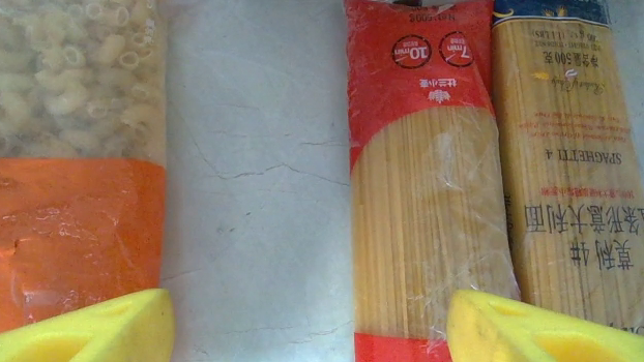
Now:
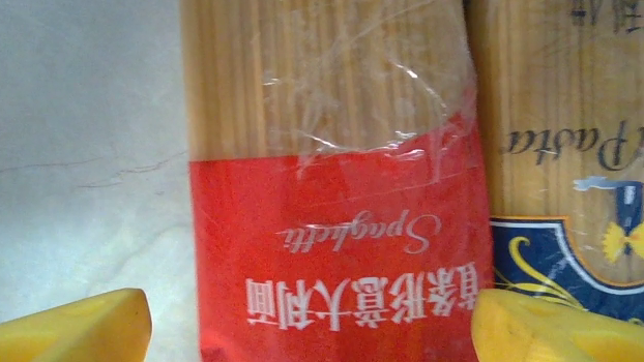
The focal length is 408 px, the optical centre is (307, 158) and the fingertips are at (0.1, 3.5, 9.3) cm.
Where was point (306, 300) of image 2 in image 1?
out of view
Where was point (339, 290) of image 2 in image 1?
out of view
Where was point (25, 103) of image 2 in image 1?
[262, 291]
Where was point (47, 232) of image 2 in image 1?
out of view
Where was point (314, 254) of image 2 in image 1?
out of view
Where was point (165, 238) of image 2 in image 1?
out of view
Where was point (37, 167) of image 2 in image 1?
[266, 329]
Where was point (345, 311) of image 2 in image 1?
out of view
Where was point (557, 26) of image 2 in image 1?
[565, 265]
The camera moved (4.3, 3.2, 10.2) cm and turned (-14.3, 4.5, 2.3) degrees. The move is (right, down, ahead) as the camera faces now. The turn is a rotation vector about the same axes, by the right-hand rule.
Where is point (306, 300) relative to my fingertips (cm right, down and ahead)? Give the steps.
Same point in image 1: out of view, so can't triangulate
Depth by eye ≈ 9.3 cm
Right of the camera = (x - centre x) × depth / focal length = (306 - 307) × 9.3 / 408 = 0.0 cm
Down from the camera = (y - centre y) × depth / focal length = (300 - 158) × 9.3 / 408 = 3.2 cm
Offset = (right, down, depth) - fingertips = (0.0, 3.2, 9.3) - (0.1, 3.5, 9.3) = (-0.1, -0.3, 0.0) cm
Between the fingers? yes
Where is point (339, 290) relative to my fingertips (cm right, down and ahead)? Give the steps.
Same point in image 1: out of view, so can't triangulate
Depth by eye ≈ 9.3 cm
Right of the camera = (x - centre x) × depth / focal length = (339 - 307) × 9.3 / 408 = 0.7 cm
Down from the camera = (y - centre y) × depth / focal length = (290 - 158) × 9.3 / 408 = 3.0 cm
Offset = (right, down, depth) - fingertips = (0.7, 3.0, 9.3) - (0.1, 3.5, 9.3) = (0.6, -0.5, 0.0) cm
Between the fingers? yes
